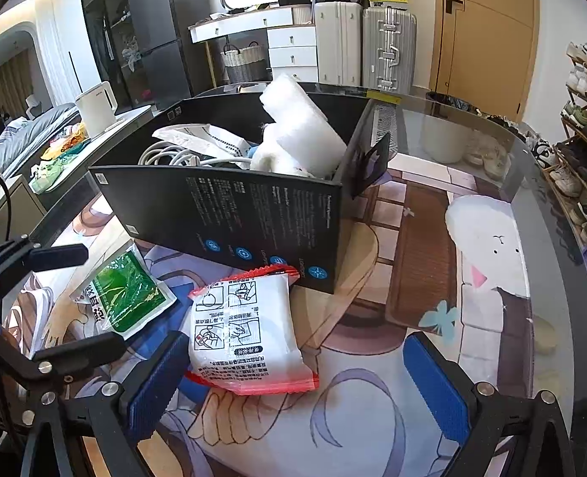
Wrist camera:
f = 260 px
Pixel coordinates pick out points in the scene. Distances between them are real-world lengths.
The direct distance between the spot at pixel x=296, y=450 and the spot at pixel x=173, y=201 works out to 0.140 metres.
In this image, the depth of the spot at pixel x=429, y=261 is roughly 0.153 metres.
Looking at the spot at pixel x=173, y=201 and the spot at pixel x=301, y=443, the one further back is the spot at pixel x=173, y=201.
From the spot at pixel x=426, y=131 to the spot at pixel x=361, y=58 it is 1.561 metres.
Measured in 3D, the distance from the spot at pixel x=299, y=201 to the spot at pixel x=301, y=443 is 0.107 metres.
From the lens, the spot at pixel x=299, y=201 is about 0.101 metres away.
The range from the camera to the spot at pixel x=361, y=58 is 1.417 metres.
